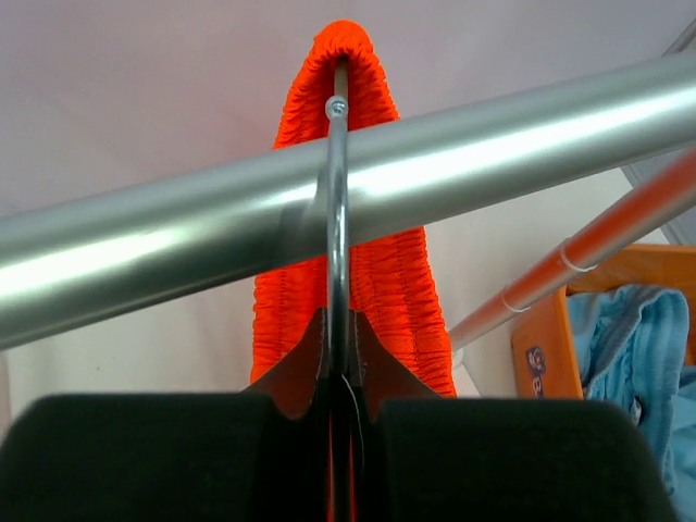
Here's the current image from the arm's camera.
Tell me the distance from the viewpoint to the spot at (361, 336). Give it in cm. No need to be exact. 11cm
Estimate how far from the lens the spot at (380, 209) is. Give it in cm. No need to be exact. 13cm
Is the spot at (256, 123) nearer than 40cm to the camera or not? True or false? false
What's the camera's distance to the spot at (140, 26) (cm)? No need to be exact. 37cm
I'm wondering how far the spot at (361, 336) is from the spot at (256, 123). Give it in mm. 468mm
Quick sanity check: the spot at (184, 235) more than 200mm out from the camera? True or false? false
